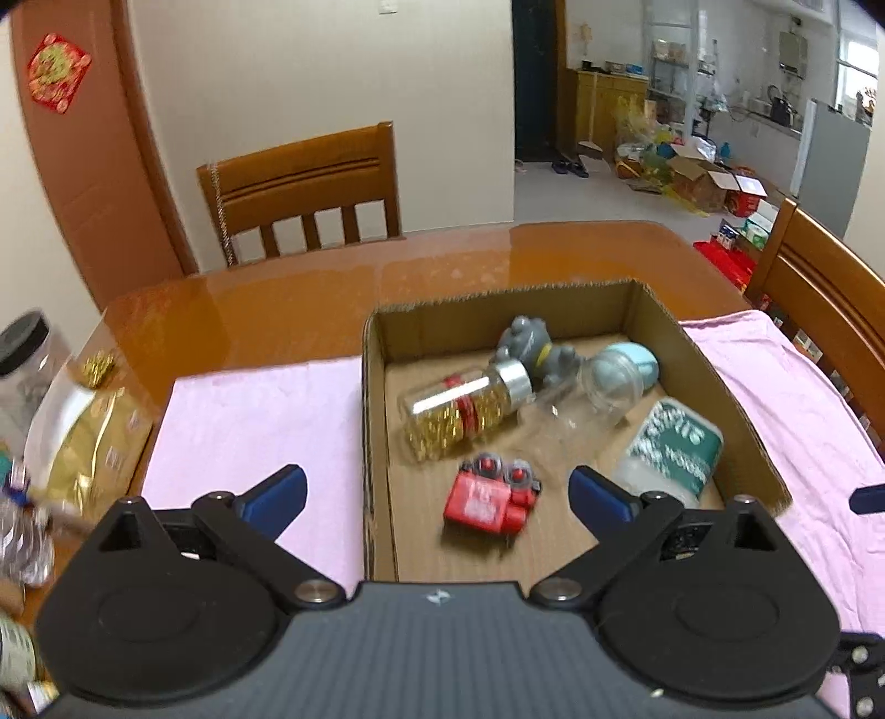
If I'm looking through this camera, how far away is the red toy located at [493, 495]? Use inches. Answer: Around 9.3 in.
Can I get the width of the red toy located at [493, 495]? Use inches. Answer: Looks like 2.0 in.
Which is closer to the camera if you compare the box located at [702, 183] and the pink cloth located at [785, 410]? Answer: The pink cloth, by the look of it.
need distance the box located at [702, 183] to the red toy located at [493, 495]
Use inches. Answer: ~123.5 in
